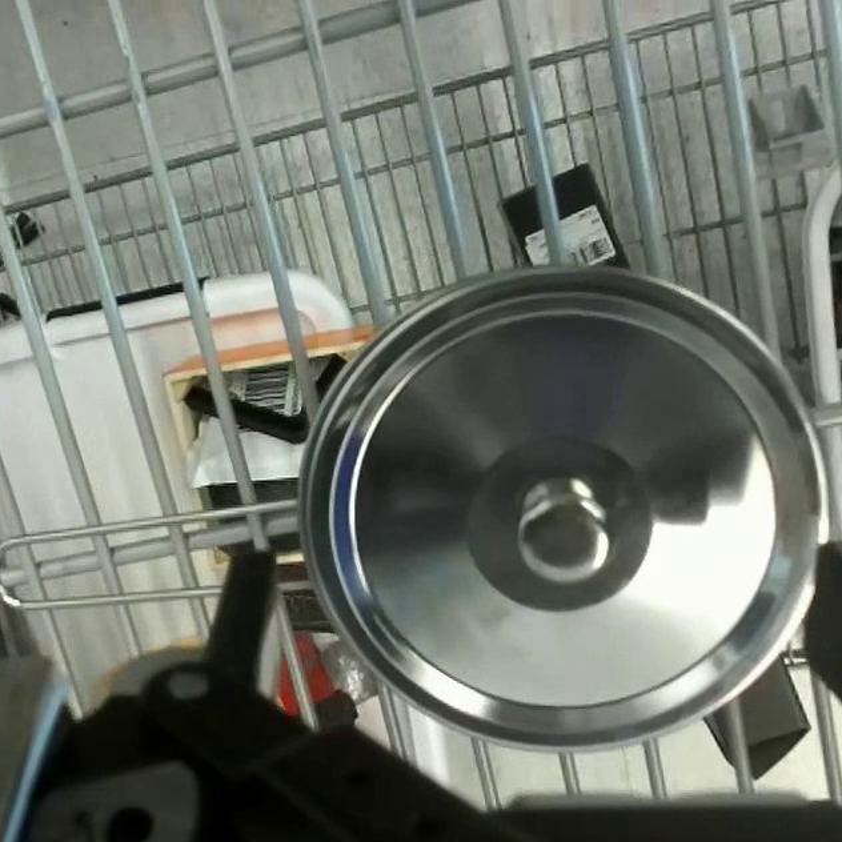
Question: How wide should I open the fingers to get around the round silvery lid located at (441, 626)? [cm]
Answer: Something like 11.0 centimetres.

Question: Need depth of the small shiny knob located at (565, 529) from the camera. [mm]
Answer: Close to 208 millimetres.

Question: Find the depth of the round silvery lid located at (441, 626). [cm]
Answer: The round silvery lid located at (441, 626) sits about 21.8 centimetres away.

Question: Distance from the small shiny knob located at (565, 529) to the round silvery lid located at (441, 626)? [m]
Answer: It's about 0.036 metres.

